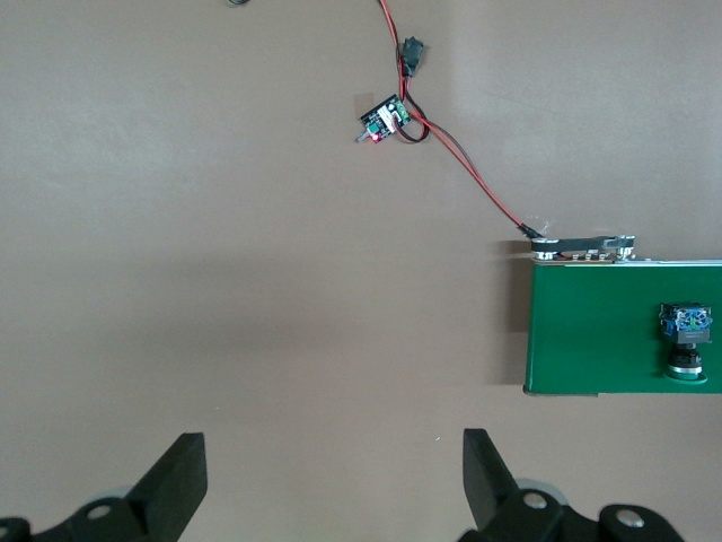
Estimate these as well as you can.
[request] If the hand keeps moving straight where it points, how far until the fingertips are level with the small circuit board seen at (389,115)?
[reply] 35.8 centimeters
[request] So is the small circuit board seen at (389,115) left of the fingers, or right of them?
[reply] Right
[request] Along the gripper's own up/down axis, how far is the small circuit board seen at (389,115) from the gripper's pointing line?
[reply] 21.6 centimeters up
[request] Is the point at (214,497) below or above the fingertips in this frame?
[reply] Below
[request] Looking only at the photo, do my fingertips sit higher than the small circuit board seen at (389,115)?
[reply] No
